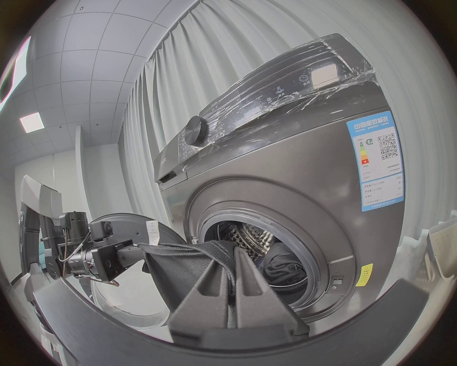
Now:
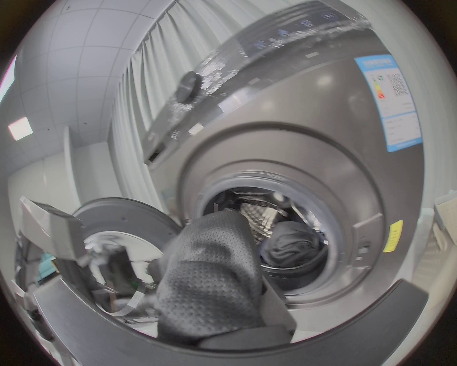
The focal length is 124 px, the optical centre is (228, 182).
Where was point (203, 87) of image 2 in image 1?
[208, 133]
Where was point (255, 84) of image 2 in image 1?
[250, 142]
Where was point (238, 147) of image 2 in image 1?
[236, 190]
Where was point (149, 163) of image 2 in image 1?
[160, 183]
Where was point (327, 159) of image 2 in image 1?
[307, 211]
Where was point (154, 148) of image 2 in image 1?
[165, 173]
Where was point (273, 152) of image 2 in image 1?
[263, 200]
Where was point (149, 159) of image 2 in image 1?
[160, 180]
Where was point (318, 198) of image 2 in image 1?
[297, 239]
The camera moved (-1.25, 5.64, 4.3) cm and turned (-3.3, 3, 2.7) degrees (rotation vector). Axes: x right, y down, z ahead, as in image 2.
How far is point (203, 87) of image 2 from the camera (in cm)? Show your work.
In image 1: (208, 133)
Lens distortion: too large to triangulate
Estimated depth ≈ 17.4 cm
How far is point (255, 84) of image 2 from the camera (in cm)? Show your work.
In image 1: (250, 142)
Lens distortion: too large to triangulate
Estimated depth ≈ 13.3 cm
